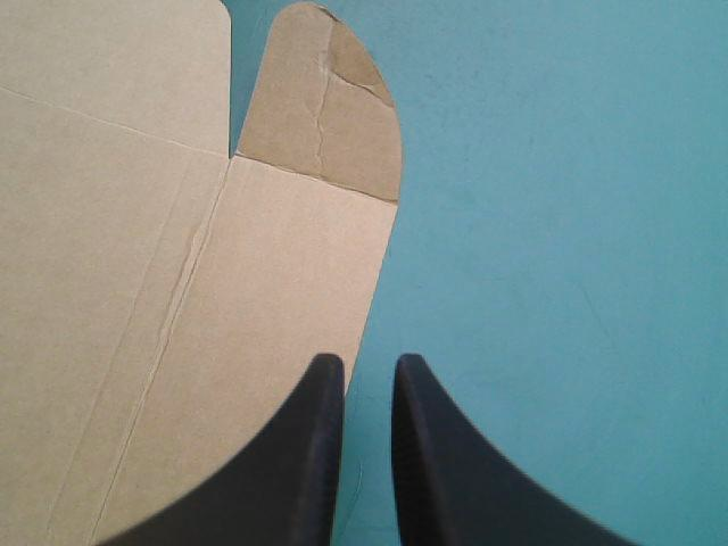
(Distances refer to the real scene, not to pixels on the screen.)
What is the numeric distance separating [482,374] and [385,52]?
0.202 metres

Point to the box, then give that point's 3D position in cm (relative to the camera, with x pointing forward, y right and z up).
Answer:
[138,251], at (30.3, -12.1, -0.3)

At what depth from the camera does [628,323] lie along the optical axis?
32.0 cm

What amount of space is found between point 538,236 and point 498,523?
0.282 meters

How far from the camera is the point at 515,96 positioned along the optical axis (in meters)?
0.351

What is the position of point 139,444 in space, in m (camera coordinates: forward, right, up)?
(0.280, -0.110, -0.098)

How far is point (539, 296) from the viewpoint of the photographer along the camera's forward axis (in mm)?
320

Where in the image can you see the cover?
[324,114]

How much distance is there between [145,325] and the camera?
29.4 centimetres

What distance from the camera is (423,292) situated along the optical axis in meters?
0.315

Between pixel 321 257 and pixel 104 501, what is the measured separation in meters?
0.159

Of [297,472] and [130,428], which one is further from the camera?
[130,428]

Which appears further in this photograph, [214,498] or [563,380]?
[563,380]

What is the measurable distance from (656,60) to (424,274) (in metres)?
0.210

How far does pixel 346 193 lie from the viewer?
0.324m

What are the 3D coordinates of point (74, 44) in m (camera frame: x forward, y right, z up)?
(0.331, -0.168, 0.118)

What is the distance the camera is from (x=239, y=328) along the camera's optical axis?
0.982 feet

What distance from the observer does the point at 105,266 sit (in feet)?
0.982

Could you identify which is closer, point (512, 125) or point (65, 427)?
point (65, 427)
